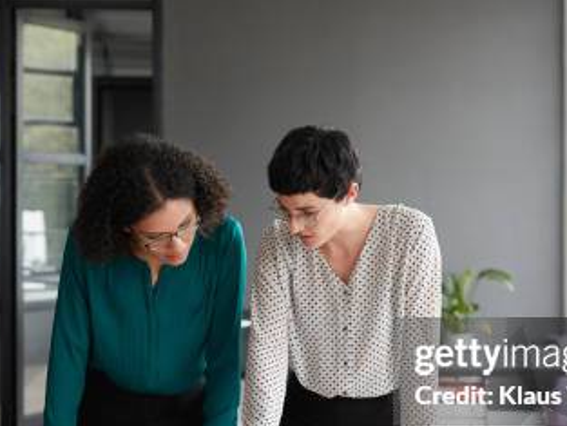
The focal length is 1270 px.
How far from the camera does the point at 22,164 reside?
694 centimetres

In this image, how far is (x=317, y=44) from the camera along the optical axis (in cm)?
691

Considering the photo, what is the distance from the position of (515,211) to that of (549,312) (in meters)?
0.58

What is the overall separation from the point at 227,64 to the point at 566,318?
2.28m

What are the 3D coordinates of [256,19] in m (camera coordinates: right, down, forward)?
(-0.15, -1.04, 6.89)

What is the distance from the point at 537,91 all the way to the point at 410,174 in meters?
0.82

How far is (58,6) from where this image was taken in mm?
6863

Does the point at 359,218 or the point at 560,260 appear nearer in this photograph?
the point at 359,218

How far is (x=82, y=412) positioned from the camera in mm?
2787

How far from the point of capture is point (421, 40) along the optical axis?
273 inches

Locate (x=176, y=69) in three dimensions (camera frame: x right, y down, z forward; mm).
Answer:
(-573, -767, 6865)

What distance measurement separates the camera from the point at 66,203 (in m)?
7.06

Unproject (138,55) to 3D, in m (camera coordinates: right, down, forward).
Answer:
(-0.80, -0.87, 7.10)

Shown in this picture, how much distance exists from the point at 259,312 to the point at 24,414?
4.73 meters

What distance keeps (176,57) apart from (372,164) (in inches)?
47.2

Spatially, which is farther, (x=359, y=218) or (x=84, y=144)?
(x=84, y=144)

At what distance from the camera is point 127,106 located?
14.2 m

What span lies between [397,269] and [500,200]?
4.52 metres

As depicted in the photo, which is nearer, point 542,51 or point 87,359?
point 87,359

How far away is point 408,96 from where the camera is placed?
692 cm

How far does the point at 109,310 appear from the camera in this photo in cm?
264
